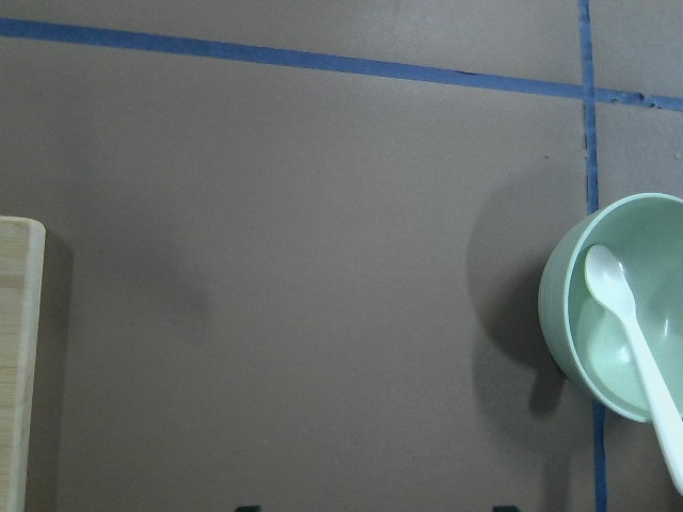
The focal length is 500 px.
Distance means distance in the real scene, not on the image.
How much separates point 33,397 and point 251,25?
23.6 centimetres

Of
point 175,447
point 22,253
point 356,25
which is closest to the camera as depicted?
point 22,253

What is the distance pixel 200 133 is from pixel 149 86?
0.120 feet

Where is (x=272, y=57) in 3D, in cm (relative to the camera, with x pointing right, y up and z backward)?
(-4.1, 12.0, -29.4)

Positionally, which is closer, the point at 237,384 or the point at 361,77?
the point at 237,384

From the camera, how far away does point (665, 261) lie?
33.3 centimetres

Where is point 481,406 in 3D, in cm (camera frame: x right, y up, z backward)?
(8.9, -9.5, -31.7)

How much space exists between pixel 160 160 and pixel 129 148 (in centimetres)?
1.7

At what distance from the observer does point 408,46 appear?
1.044ft

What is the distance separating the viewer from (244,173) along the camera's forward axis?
0.939 feet

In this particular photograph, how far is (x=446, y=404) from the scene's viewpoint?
31.1cm

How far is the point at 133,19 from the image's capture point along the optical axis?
0.275 metres

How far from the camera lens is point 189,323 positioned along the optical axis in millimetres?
274

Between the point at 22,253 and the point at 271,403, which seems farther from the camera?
the point at 271,403

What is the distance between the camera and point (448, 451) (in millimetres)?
309

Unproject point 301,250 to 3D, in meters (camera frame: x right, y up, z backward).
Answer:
(-0.024, 0.005, -0.292)

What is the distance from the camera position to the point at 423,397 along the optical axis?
0.307 meters

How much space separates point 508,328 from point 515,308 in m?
0.014

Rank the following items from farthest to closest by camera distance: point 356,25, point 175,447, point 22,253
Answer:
point 356,25 → point 175,447 → point 22,253

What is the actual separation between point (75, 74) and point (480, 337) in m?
0.282

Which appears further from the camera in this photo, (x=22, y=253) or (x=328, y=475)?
(x=328, y=475)

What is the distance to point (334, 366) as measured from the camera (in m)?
0.294

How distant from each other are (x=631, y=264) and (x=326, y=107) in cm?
23.3
